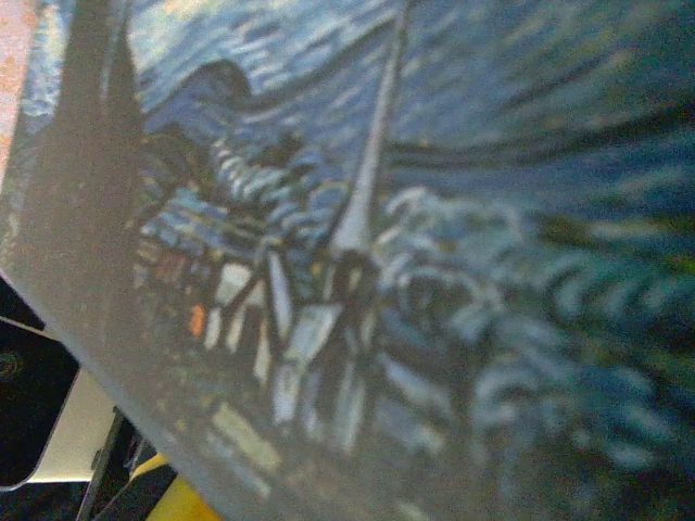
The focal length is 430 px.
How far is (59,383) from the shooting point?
131mm

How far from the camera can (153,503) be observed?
0.06m

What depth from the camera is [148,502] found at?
0.180 feet

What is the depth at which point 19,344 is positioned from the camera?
0.400 feet

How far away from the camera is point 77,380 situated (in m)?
0.14

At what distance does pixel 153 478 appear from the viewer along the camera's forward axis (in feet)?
0.20
